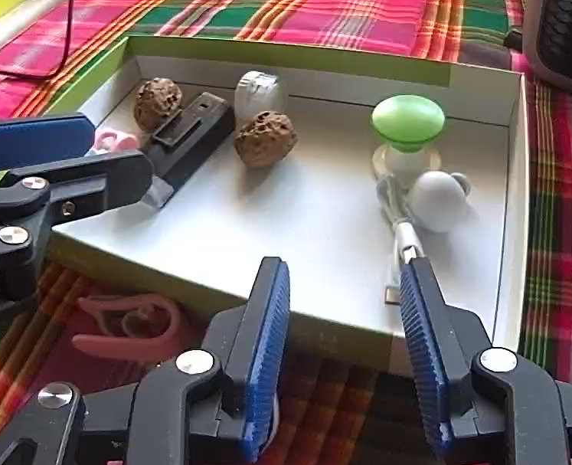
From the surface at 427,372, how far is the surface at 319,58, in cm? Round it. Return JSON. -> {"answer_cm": 19}
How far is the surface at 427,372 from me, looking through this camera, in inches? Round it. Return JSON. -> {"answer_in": 3}
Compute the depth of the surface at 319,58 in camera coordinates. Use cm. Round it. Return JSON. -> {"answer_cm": 24}
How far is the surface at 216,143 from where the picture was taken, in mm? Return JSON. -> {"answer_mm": 239}
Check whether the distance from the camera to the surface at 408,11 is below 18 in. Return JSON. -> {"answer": true}
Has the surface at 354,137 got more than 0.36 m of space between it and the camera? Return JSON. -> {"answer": false}
